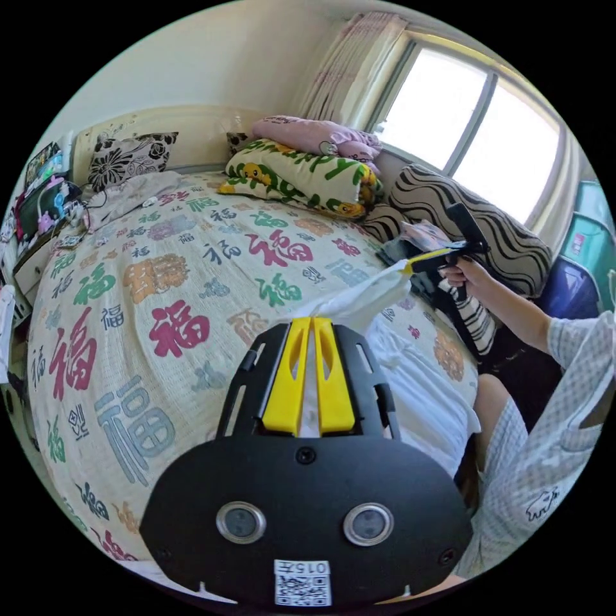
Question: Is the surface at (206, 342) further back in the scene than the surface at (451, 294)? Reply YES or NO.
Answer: NO

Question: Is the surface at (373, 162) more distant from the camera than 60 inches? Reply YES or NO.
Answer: NO

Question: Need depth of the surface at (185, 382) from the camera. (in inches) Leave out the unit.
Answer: 10.0

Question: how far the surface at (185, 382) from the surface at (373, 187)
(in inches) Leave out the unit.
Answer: 50.1

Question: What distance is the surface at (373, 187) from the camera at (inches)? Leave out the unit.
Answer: 36.1

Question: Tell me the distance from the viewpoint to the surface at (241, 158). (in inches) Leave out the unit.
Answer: 31.1

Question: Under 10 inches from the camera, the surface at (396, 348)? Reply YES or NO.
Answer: NO

